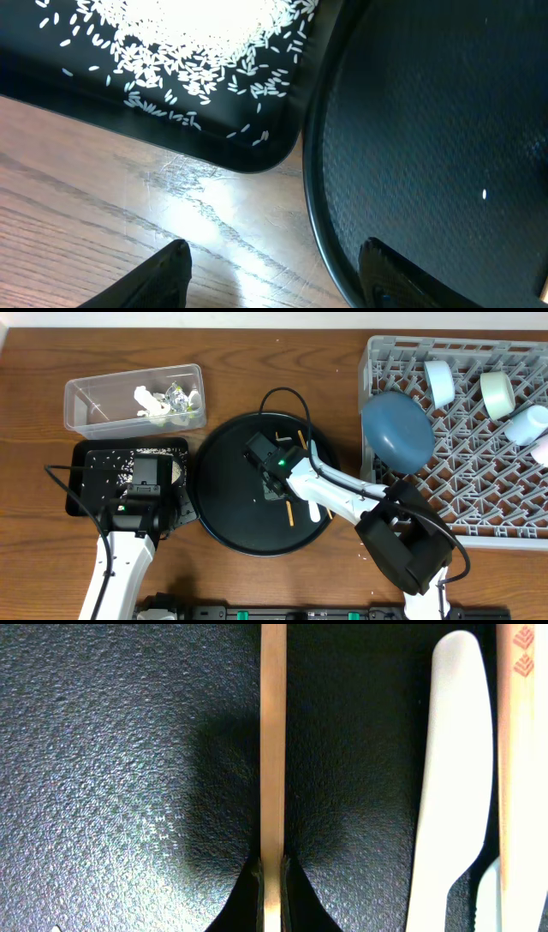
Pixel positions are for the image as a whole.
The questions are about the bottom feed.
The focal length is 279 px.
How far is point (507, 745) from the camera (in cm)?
8.9
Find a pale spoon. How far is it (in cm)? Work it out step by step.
Position in the image: (450, 778)
Edge pixels: (424, 780), (492, 786)
Span in pixels = sqrt((492 - 424)^2 + (786 - 780)^2) = 68 px
Actual span ≈ 2.4 cm
Distance from the camera = focal length * actual span / span in pixels = 279 * 2.4 / 68 = 9.8 cm
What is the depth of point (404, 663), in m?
0.086
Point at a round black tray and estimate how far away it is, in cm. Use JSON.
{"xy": [111, 753], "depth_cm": 8.9}
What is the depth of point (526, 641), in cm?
8.2
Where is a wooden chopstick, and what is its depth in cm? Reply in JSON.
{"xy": [273, 727], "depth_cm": 8.8}
